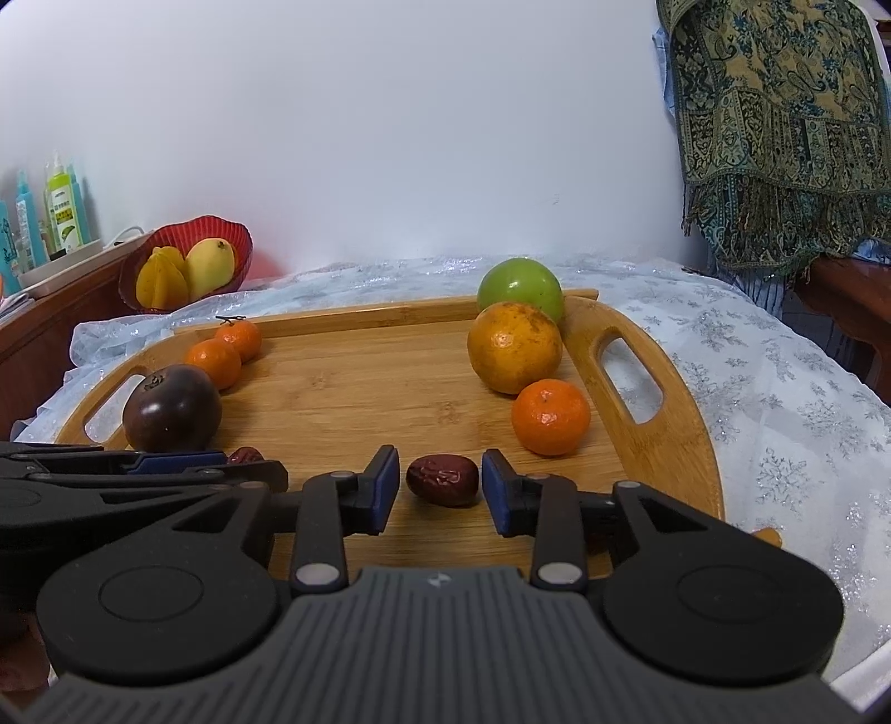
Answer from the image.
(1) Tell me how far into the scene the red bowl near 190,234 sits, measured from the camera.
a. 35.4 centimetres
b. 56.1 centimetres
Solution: b.
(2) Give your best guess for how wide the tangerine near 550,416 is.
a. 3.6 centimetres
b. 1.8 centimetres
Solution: a.
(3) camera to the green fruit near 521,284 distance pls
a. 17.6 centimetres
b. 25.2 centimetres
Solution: b.
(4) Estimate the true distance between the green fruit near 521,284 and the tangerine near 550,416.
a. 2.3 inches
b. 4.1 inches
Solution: b.
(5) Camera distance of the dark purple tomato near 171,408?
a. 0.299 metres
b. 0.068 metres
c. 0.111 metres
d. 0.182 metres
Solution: d.
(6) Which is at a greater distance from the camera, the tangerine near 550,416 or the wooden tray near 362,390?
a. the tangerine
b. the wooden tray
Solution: b.
